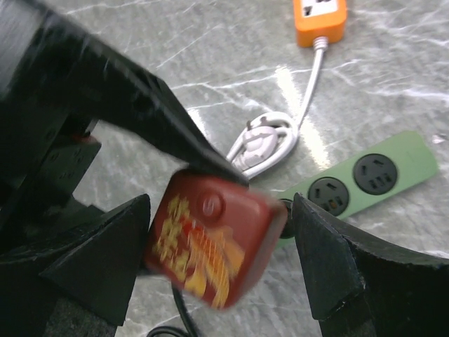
To reach the green power strip @ (372,176), the hand has to go right.
Only counting the approach direction, the green power strip @ (372,176) is forward of the fingertip plane by 6.8 centimeters.
From the fingertips, the distance to the block @ (211,246) comes to 2.9 centimeters.
